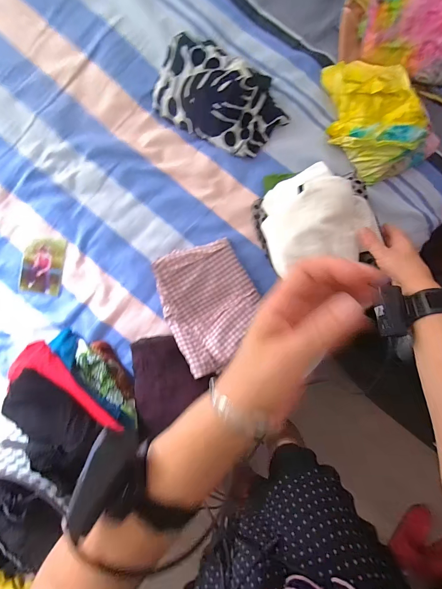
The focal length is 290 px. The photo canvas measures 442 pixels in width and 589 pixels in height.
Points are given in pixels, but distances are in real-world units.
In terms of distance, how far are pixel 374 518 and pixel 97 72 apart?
1.337m

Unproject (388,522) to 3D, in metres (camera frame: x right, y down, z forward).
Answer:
(0.471, 0.639, 0.810)

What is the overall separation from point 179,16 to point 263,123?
0.944 ft

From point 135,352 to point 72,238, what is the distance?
0.934ft

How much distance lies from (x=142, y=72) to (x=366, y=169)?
19.80 inches

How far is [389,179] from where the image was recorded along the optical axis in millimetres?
592

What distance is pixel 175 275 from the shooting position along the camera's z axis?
556 millimetres

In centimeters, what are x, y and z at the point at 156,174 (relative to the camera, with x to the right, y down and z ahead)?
(-13.7, -25.5, 61.5)

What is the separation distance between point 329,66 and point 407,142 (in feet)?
0.704

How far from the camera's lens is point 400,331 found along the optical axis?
386mm

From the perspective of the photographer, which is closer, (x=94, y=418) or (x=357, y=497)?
(x=94, y=418)

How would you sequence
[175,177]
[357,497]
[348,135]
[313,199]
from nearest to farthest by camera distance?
[313,199] < [348,135] < [175,177] < [357,497]

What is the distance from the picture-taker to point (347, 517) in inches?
19.26

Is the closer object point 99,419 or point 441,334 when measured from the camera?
point 441,334

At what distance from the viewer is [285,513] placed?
1.721ft

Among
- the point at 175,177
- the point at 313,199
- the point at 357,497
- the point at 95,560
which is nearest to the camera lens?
the point at 95,560

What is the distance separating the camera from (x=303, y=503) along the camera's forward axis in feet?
1.708

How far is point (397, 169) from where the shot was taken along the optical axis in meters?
0.572

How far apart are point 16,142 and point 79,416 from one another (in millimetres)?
600

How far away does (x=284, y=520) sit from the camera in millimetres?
517

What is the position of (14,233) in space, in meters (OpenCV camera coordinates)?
(-0.455, -0.135, 0.636)

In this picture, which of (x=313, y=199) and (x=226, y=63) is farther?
(x=226, y=63)

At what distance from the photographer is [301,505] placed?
521 millimetres
